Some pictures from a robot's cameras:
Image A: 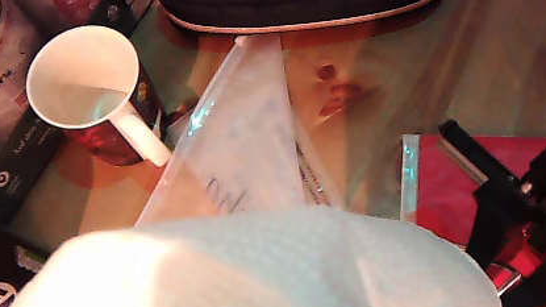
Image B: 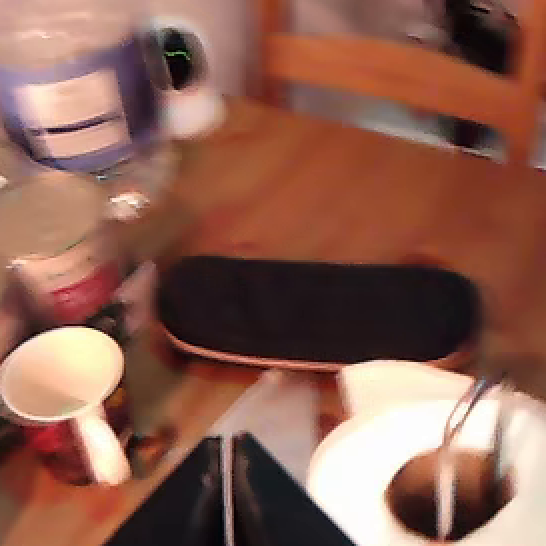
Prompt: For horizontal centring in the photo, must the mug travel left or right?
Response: right

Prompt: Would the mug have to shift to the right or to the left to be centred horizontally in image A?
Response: right

